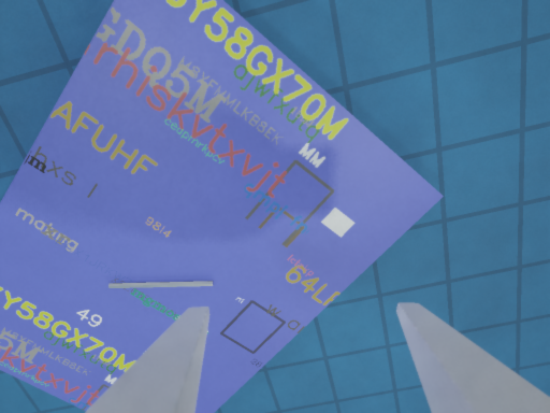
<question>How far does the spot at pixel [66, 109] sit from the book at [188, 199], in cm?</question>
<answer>~6.6cm.</answer>
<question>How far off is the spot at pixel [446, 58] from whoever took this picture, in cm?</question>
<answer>~17.5cm.</answer>
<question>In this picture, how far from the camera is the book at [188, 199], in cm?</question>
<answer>~17.7cm.</answer>
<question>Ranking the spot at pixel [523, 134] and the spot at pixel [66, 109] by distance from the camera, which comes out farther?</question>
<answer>The spot at pixel [523, 134].</answer>
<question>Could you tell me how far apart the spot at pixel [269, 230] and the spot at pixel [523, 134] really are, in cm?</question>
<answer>~14.2cm.</answer>
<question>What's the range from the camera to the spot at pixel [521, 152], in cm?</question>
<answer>~19.3cm.</answer>
